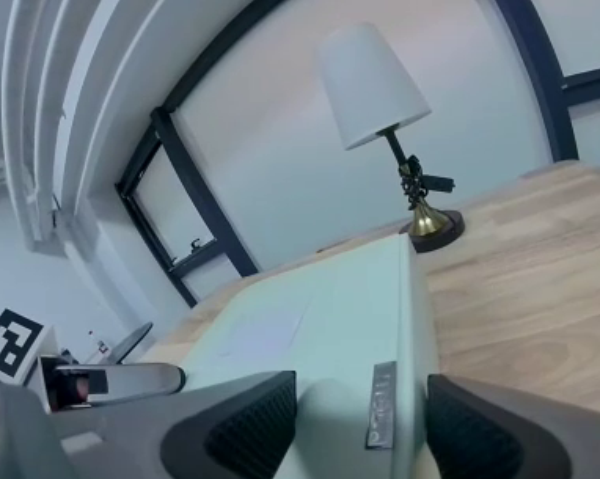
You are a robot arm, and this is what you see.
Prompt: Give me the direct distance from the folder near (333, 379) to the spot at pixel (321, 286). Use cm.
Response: 7.0

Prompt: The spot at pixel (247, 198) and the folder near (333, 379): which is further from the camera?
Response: spot at pixel (247, 198)

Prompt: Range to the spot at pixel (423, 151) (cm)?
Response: 77.3

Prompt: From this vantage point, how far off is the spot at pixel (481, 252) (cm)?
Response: 26.0

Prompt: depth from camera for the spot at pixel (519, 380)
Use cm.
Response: 10.4

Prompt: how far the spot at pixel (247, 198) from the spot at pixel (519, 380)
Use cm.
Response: 128.2

